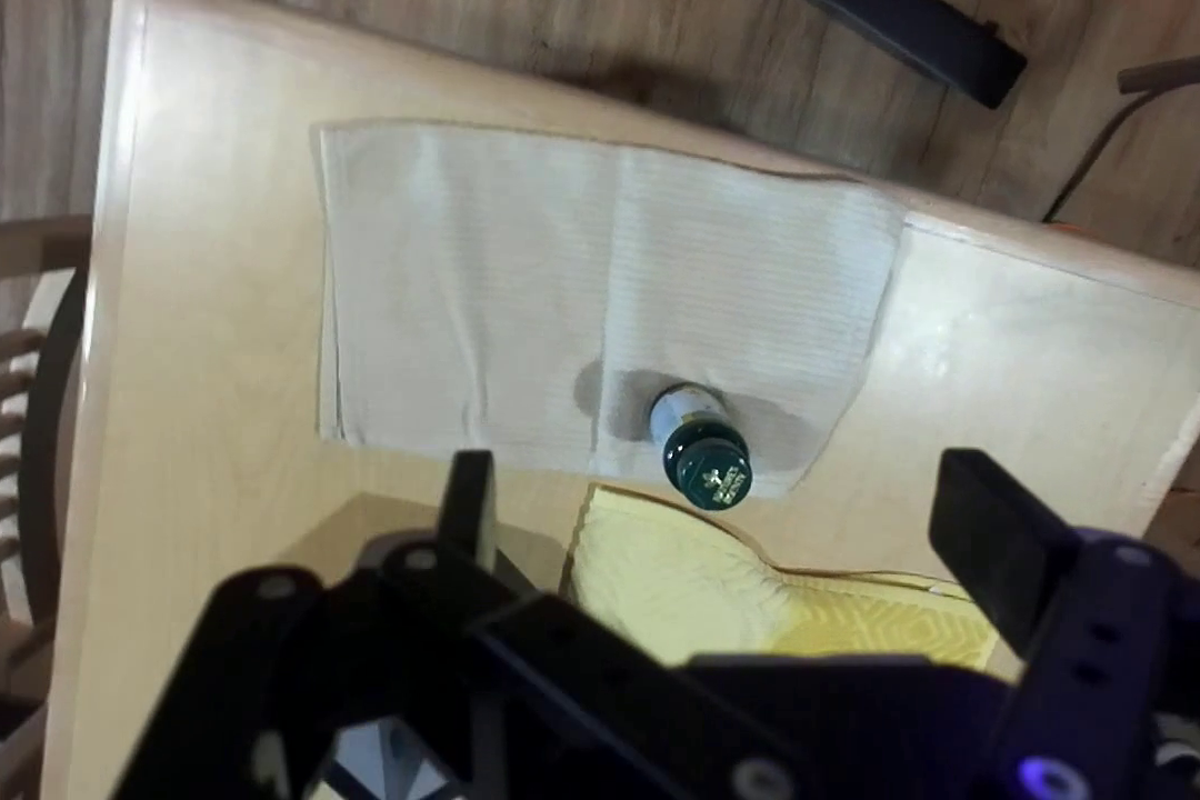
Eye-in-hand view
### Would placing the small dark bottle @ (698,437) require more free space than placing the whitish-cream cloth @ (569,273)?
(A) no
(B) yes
A

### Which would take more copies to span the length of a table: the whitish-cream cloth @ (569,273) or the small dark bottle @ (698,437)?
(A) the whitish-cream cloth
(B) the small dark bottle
B

